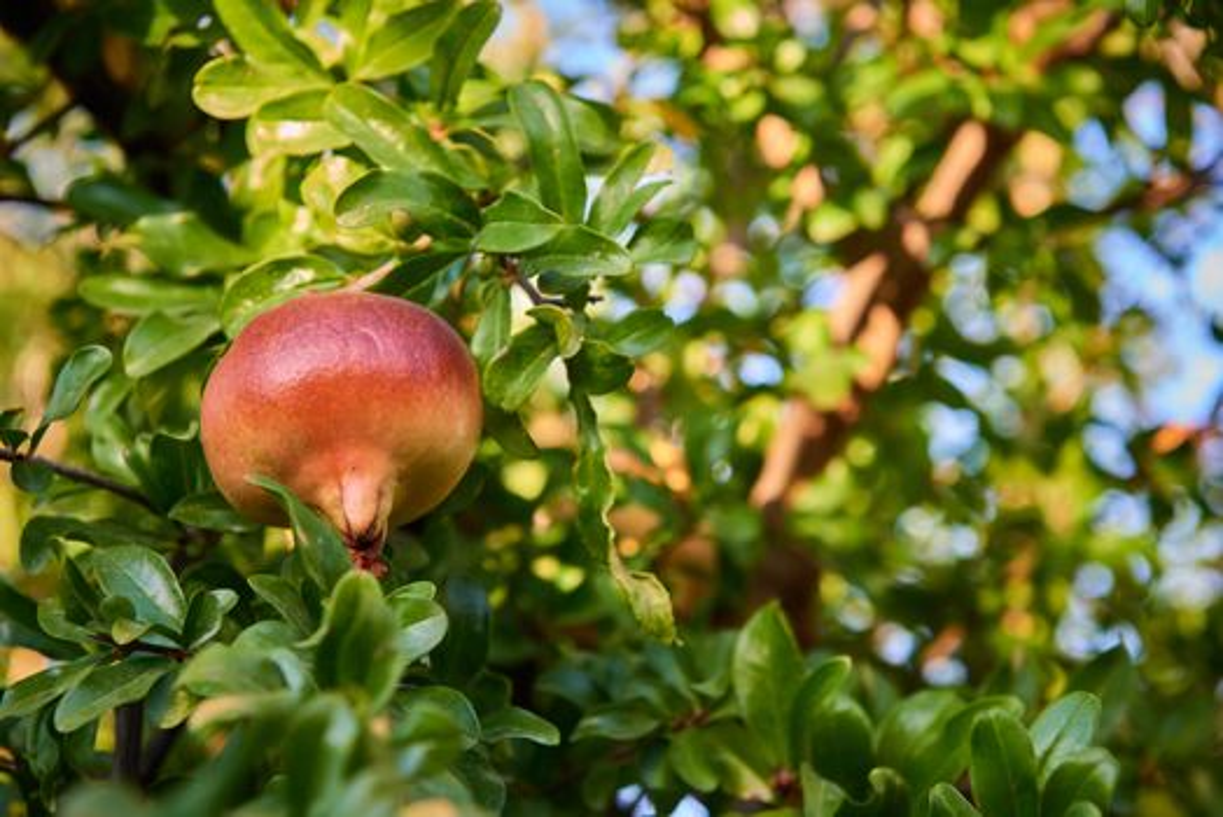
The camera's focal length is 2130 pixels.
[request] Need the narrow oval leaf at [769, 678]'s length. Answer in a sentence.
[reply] That's around 51 mm.
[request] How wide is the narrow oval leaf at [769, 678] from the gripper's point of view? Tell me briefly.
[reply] About 22 mm across.
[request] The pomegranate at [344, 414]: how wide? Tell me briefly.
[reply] Probably around 75 mm.
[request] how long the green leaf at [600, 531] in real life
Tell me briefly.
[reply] Around 86 mm, longest side.
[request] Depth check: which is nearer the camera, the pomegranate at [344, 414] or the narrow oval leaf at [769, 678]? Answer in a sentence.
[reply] The pomegranate is nearer the lens.
